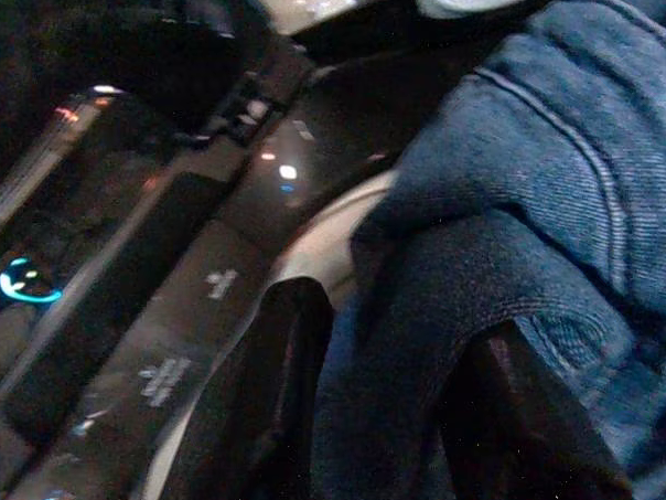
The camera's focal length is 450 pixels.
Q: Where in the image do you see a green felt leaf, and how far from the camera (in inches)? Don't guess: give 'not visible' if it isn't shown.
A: not visible
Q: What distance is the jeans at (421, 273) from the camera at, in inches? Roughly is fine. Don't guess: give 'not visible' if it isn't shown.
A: about 4 inches
